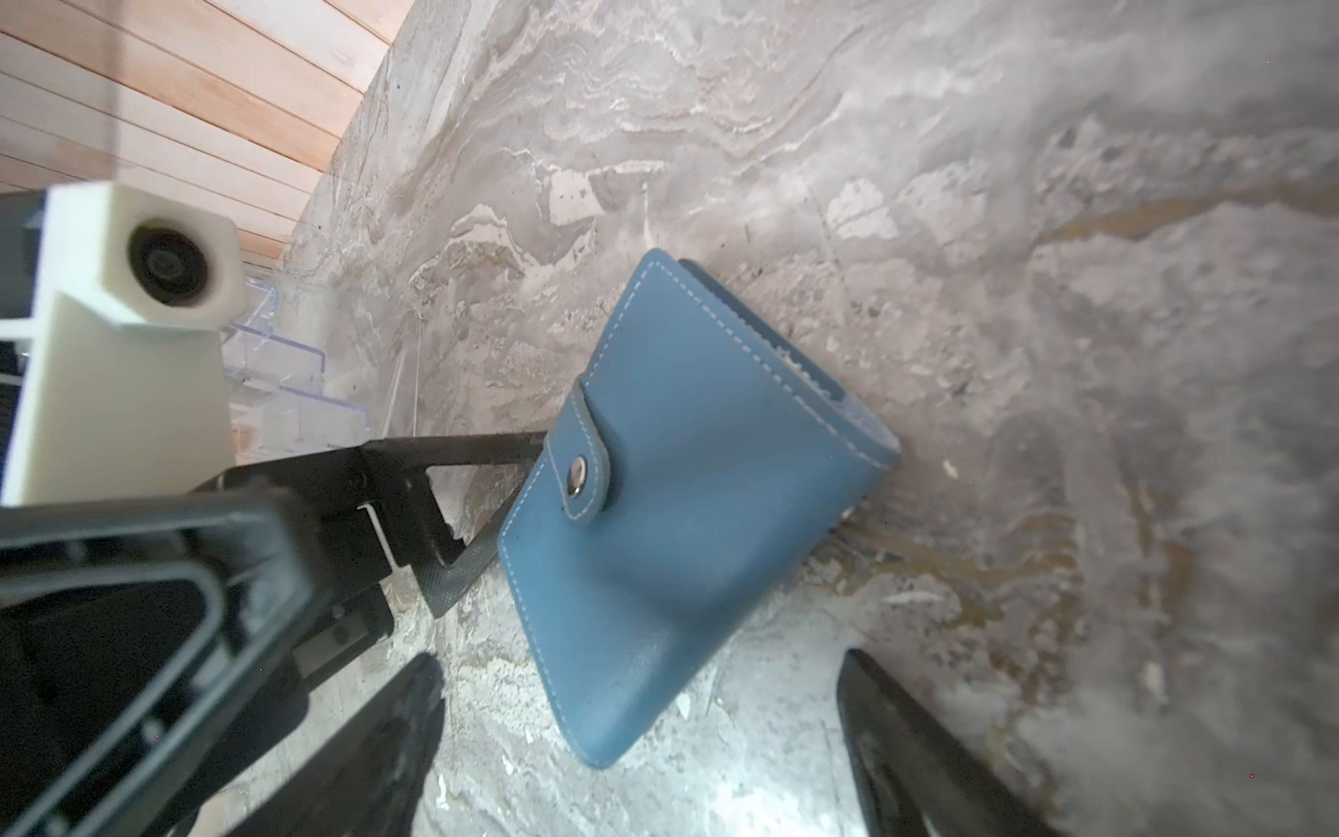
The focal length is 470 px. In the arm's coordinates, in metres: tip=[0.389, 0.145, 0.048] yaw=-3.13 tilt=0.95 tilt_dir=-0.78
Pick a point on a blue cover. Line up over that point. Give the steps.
Blue cover: pixel (732, 448)
Where the gripper would land: (648, 669)
Error right in the image ≈ 0.021 m
Error up in the image ≈ 0.042 m
Image right, in the arm's axes = (cos(yaw), sin(yaw)) = (cos(-3.13), sin(-3.13)) = (-1.000, -0.012)
Image up, in the arm's axes = (-sin(yaw), cos(yaw)) = (0.012, -1.000)
Move = error right × image right + error up × image up = 0.021 × (-1.000, -0.012) + 0.042 × (0.012, -1.000) = (-0.020, -0.042) m
Goal = tip + move = (0.389, 0.145) + (-0.020, -0.042) = (0.369, 0.103) m
Distance to move = √((-0.020)² + (-0.042)²) = 0.047 m
Lined up before the move (within 0.02 m)? 0.047 ≥ 0.02, so no
